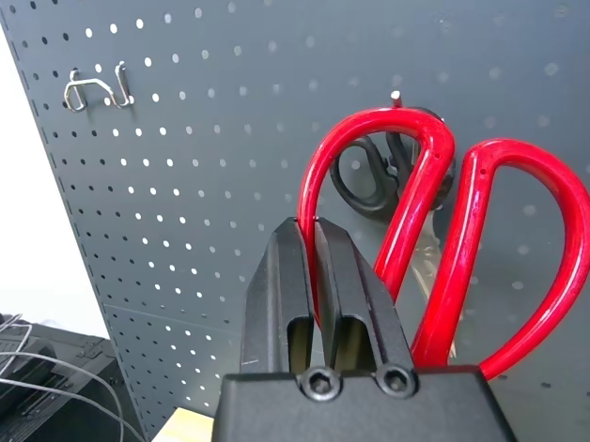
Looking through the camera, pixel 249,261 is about 28.4 cm away.
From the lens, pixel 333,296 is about 8.9 cm away.
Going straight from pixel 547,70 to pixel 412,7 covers 7.1 cm.
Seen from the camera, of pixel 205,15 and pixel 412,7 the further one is pixel 205,15.
